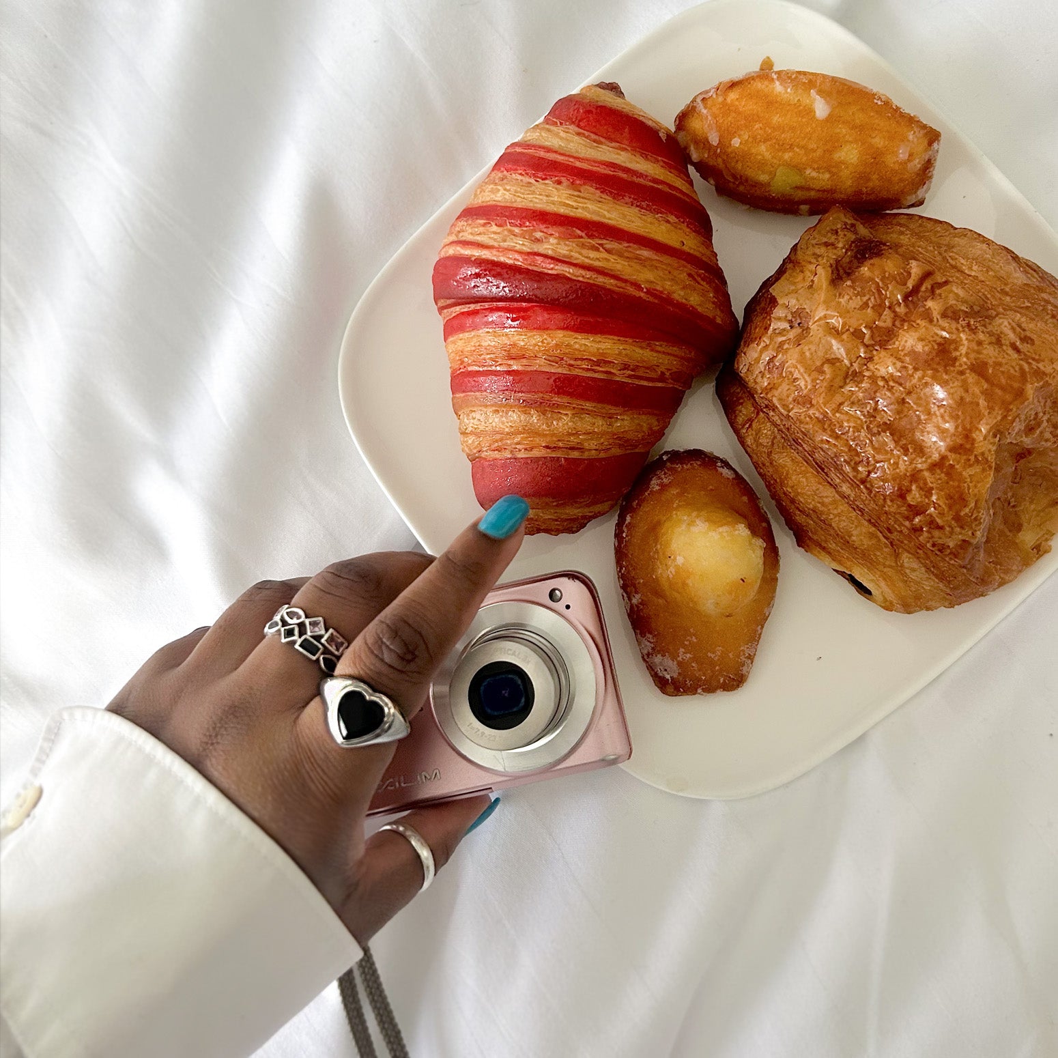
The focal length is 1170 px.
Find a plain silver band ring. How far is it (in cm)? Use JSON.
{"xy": [418, 848], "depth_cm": 32.9}
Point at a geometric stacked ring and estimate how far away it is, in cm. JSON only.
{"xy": [308, 636], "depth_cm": 30.7}
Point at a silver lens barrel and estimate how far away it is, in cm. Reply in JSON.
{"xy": [546, 676], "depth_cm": 34.3}
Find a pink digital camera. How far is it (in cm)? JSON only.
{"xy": [515, 698], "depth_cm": 34.2}
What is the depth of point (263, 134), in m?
0.415
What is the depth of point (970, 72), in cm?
39.9
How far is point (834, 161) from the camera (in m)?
0.349
